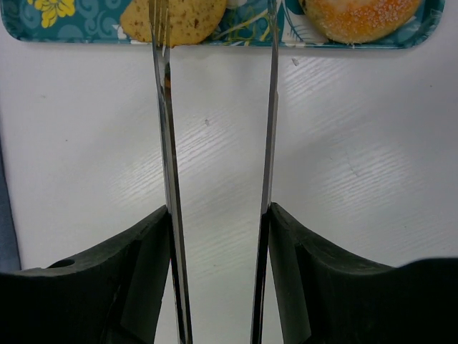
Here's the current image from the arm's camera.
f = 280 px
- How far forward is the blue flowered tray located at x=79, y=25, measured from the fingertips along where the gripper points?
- approx. 19.5 centimetres
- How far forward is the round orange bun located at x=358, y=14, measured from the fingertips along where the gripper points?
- approx. 11.9 centimetres
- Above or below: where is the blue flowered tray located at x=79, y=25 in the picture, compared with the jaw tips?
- above
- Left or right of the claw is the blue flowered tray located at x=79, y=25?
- left
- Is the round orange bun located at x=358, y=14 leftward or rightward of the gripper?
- right
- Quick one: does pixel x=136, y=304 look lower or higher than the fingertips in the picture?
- lower
